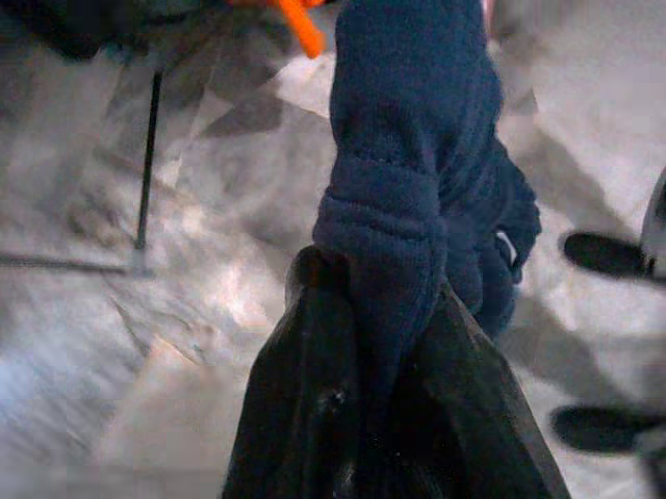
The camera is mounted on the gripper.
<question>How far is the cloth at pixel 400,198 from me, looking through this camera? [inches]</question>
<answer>Roughly 2.6 in.</answer>
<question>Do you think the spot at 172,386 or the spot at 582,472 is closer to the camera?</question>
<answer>The spot at 582,472.</answer>
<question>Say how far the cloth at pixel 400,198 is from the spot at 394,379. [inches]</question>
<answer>Roughly 1.1 in.</answer>
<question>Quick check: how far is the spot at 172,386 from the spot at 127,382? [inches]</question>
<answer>Roughly 4.7 in.</answer>
